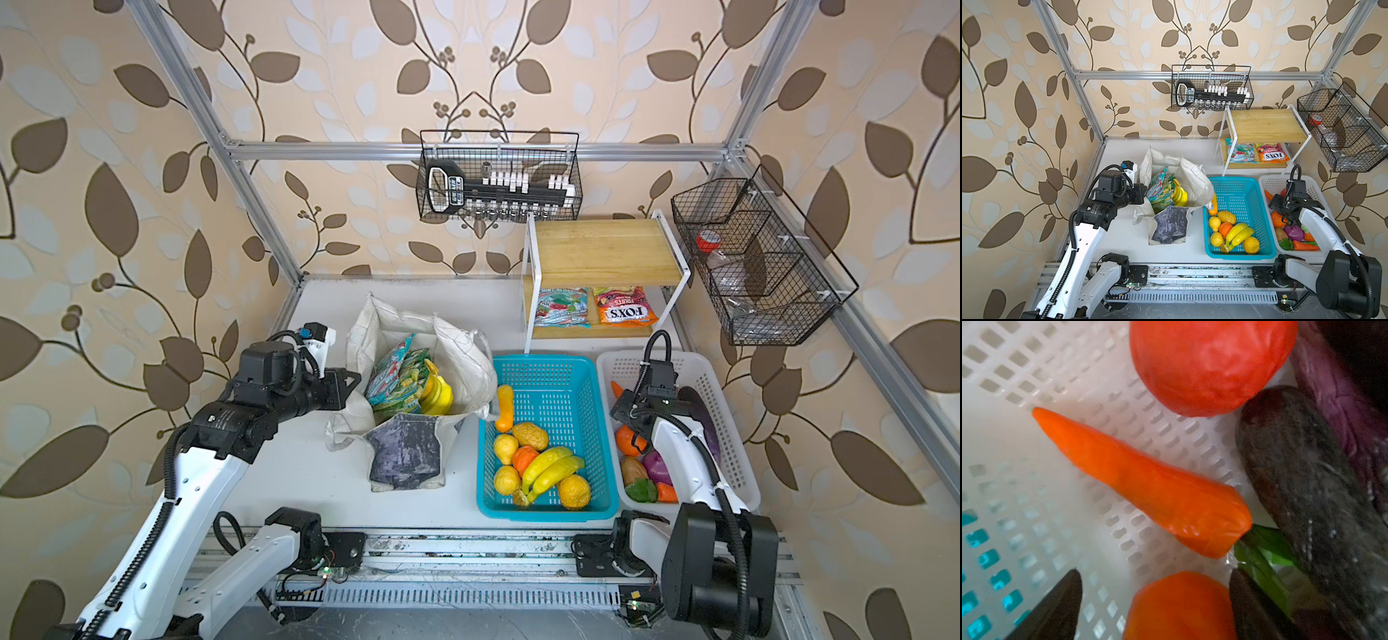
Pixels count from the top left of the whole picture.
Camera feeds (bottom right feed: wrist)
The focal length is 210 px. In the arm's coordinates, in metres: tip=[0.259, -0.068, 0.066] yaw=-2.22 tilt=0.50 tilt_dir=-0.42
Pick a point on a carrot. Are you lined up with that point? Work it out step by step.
Carrot: at (1141, 479)
Going straight down, the gripper lands at: (1162, 541)
Gap right in the image ~ -0.009 m
Gap up in the image ~ 0.041 m
Image right, in the arm's axes = (cos(yaw), sin(yaw)) = (cos(-2.22), sin(-2.22)) = (-0.605, -0.797)
Image up, in the arm's axes = (-sin(yaw), cos(yaw)) = (0.797, -0.605)
Move = gap right * image right + gap up * image up = -0.009 * (-0.605, -0.797) + 0.041 * (0.797, -0.605) = (0.038, -0.018) m
Goal = tip + move = (0.259, -0.068) + (0.038, -0.018) = (0.297, -0.086) m
Distance to move = sqrt(0.038**2 + (-0.018)**2) = 0.042 m
Lined up (within 0.02 m)? 0.042 >= 0.02, so no
